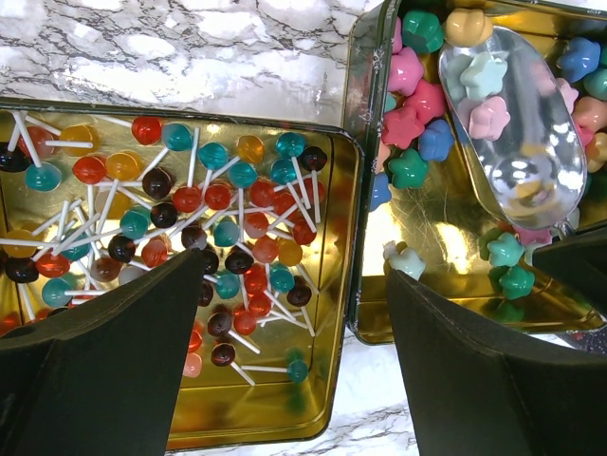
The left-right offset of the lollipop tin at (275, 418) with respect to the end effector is 0.012 meters to the left.
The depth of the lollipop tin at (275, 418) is 0.223 meters.
